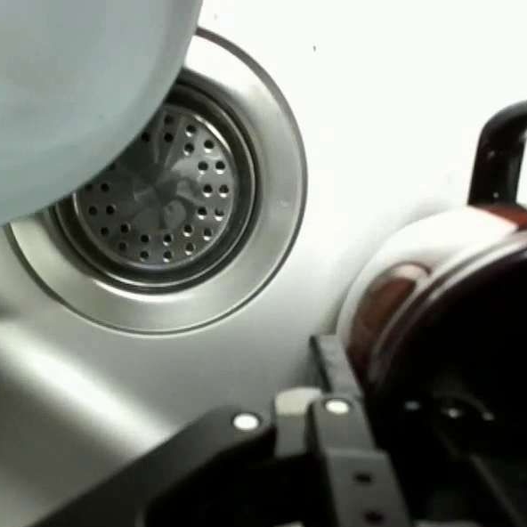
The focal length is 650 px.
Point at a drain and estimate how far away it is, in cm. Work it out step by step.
Pixel: (154, 251)
Edge pixels: (81, 314), (285, 102)
Size in the image = sqrt((285 - 81)**2 + (314 - 102)**2) = 294 px
Physical size ~ 11.7 cm
Depth = focal length * physical size / size in the image = 650 * 11.7 / 294 = 25.9 cm
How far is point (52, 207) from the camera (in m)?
0.261
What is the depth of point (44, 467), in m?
0.270
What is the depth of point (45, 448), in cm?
26.9
